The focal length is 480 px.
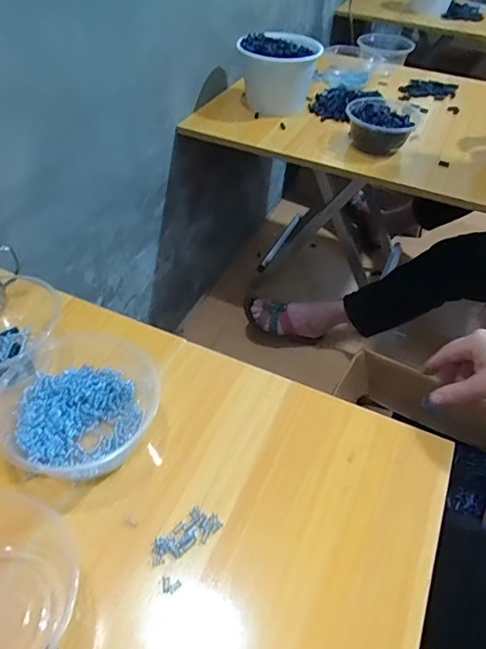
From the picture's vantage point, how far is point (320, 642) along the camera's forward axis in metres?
0.41

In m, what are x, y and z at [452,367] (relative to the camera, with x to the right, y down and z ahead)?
(0.223, 0.046, 0.510)

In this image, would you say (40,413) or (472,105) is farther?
(472,105)

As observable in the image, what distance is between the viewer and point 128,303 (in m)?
0.97

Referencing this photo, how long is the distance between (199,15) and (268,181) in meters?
0.59

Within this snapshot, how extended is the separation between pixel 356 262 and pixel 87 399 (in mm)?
872

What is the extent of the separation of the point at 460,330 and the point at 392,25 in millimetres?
945

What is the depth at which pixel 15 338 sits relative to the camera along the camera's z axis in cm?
52.5

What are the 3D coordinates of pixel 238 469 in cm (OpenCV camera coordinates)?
(-0.4, 14.1, 46.4)

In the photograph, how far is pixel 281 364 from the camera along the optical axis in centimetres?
121.1

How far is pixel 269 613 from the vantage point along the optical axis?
41.9 centimetres

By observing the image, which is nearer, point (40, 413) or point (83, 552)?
point (83, 552)

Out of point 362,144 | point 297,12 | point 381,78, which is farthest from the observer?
point 297,12

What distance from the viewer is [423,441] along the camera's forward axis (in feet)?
1.50

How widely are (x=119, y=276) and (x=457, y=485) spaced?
76.2 cm

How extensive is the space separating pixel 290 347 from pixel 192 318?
0.836 ft

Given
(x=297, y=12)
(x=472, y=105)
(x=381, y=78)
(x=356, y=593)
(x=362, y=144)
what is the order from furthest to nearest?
(x=297, y=12), (x=381, y=78), (x=472, y=105), (x=362, y=144), (x=356, y=593)

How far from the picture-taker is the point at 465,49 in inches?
63.77

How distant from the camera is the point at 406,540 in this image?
429 mm

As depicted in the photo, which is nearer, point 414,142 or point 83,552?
point 83,552

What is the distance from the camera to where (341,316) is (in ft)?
3.70

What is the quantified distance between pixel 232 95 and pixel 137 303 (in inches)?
18.59

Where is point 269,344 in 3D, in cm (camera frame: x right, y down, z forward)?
(6.6, 5.0, 119.1)
